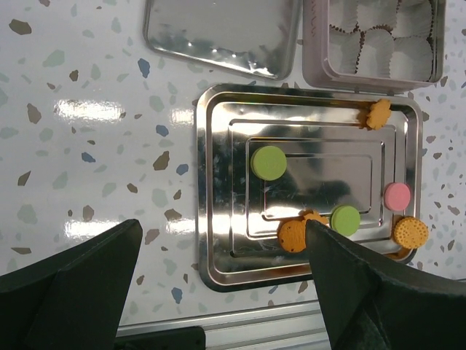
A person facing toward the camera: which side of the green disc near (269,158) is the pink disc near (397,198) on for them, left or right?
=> left
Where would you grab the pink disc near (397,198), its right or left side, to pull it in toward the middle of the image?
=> left
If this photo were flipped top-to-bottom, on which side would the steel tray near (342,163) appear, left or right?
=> right
